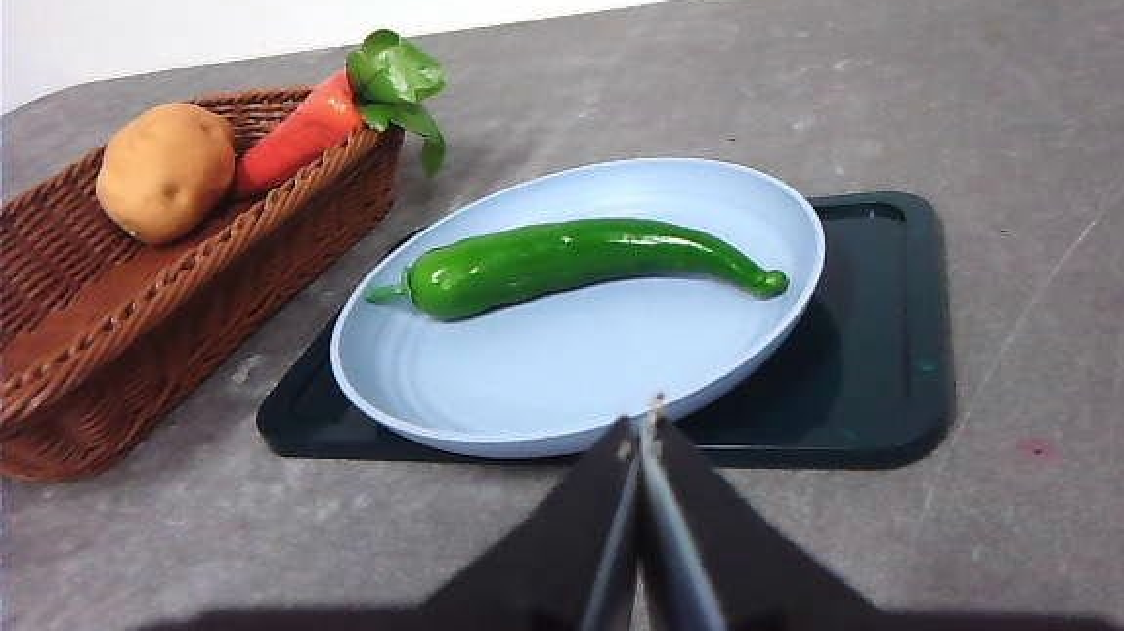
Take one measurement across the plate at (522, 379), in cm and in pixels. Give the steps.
True span ≈ 18.8 cm
Edge pixels: (340, 388), (820, 225)
Span in the image = √((820 − 340)² + (388 − 225)²) = 507 px
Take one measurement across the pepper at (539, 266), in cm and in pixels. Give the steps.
True span ≈ 14.3 cm
Edge pixels: (404, 277), (741, 252)
Span in the image = √((741 − 404)² + (277 − 252)²) = 338 px
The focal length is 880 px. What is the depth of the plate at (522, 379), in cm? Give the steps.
Depth = focal length × true span / span in the image = 880 × 18.8 / 507 = 32.6 cm
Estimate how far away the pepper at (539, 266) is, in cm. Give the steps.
Depth = focal length × true span / span in the image = 880 × 14.3 / 338 = 37.2 cm
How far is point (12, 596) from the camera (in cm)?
31.1
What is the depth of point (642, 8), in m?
0.747
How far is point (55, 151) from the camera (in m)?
0.774
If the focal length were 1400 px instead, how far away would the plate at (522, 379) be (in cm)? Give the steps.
Depth = focal length × true span / span in the image = 1400 × 18.8 / 507 = 51.9 cm
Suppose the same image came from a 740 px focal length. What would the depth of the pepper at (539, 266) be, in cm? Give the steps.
Depth = focal length × true span / span in the image = 740 × 14.3 / 338 = 31.3 cm
